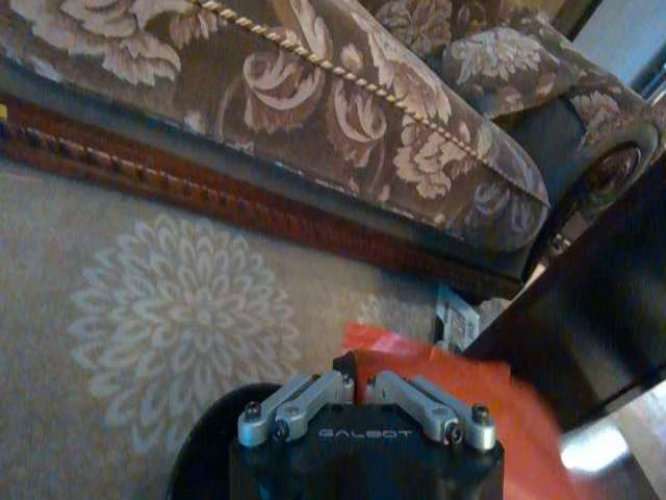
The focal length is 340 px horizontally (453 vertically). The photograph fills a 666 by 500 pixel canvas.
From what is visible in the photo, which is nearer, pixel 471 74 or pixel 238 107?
pixel 238 107

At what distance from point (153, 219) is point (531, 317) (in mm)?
799

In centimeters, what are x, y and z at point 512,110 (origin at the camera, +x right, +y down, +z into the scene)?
(55.1, -34.0, 106.1)

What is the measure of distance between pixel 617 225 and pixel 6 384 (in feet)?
3.061

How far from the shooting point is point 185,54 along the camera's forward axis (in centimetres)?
49.3

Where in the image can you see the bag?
(497, 406)

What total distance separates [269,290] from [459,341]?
0.719 m

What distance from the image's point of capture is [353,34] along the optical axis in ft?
2.047

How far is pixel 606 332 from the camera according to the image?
21.17 inches

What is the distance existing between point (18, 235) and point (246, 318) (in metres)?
0.418

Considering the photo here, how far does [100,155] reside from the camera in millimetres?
614

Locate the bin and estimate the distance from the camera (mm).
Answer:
(203, 453), 362 mm

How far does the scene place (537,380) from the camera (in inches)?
23.62

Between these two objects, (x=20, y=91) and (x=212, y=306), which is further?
(x=212, y=306)

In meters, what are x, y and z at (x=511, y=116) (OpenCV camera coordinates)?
(0.573, -0.343, 1.112)

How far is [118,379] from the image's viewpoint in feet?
1.848

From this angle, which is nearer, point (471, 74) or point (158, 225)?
point (158, 225)

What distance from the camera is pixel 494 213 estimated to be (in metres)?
0.917

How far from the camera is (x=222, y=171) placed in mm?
715
